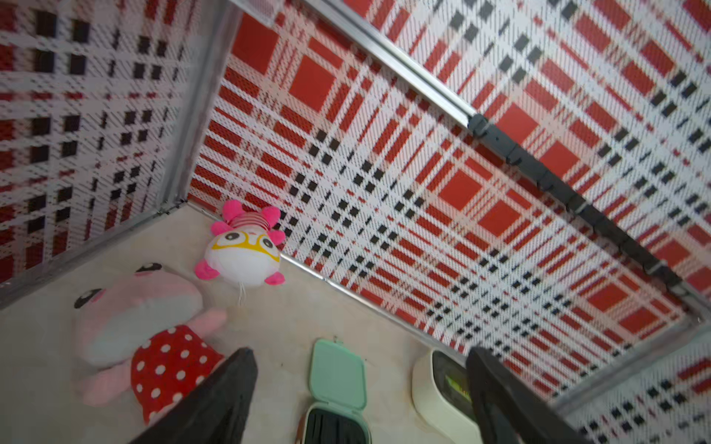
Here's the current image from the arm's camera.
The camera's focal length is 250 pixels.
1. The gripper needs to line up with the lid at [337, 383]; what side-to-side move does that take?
Looks like 33mm to the left.
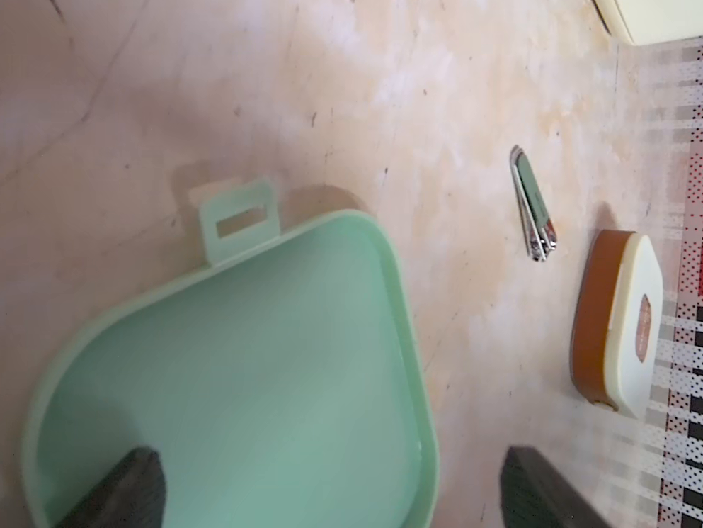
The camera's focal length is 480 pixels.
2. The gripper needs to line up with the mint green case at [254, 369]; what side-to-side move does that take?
Looks like 18mm to the left.
